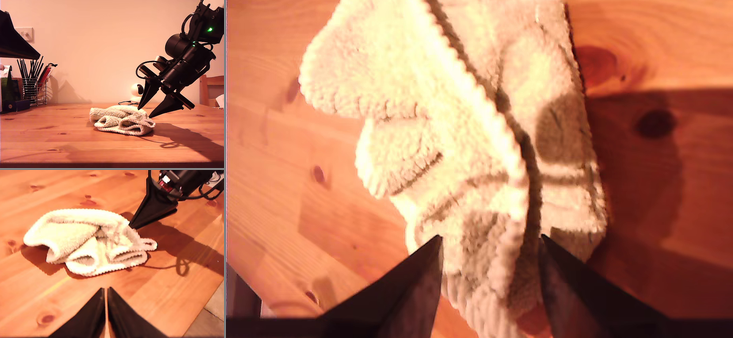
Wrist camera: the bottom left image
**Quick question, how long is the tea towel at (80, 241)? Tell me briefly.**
around 23.3 centimetres

